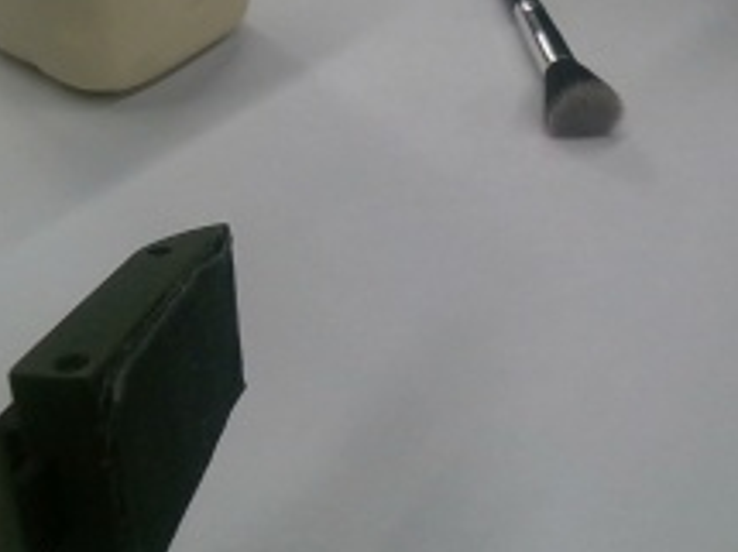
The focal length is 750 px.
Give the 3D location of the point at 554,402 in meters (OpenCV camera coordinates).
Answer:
(0.050, 0.034, 0.197)

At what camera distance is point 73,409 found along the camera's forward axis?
70mm

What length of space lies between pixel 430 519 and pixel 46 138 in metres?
0.169

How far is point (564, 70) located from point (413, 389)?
0.140 meters

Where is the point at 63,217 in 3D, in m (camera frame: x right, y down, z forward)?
(-0.088, -0.017, 0.225)

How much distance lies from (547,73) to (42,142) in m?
0.175

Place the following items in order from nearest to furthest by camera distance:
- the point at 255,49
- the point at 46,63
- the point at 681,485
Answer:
the point at 681,485, the point at 46,63, the point at 255,49

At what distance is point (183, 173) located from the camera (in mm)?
241

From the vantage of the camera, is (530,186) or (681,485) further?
(530,186)

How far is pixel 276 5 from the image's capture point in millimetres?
306

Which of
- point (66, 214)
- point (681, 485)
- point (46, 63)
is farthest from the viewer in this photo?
point (46, 63)

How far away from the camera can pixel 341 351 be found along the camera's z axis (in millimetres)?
202

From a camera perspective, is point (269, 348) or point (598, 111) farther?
point (598, 111)

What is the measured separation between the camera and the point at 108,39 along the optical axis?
0.234m

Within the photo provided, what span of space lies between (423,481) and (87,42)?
0.542ft

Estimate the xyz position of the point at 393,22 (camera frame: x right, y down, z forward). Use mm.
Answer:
(10, -105, 307)

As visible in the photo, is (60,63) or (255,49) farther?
(255,49)

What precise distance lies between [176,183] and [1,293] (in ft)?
0.194

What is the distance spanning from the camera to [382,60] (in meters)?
0.289

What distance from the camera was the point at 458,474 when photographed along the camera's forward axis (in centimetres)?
18.2

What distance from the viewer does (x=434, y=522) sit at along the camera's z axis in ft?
0.570

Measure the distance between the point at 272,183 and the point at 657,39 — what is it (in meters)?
0.189

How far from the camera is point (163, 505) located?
0.081 meters
